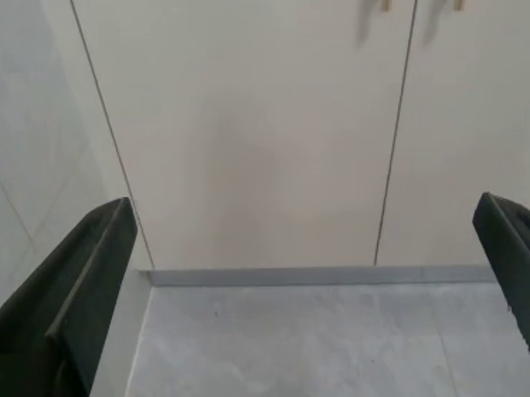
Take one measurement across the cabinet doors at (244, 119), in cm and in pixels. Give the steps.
Actual span ~ 39.3 cm
Endpoints: (111, 119), (394, 119)
Span in pixels = 394 - 111 = 283 px
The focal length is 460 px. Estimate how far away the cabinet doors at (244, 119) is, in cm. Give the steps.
Distance = focal length * actual span / span in pixels = 460 * 39.3 / 283 = 63.9 cm
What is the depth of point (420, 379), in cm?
79.8
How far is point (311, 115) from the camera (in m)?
0.62
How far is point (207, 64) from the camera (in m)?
0.58
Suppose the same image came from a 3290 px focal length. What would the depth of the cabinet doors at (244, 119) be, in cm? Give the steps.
Distance = focal length * actual span / span in pixels = 3290 * 39.3 / 283 = 456.9 cm
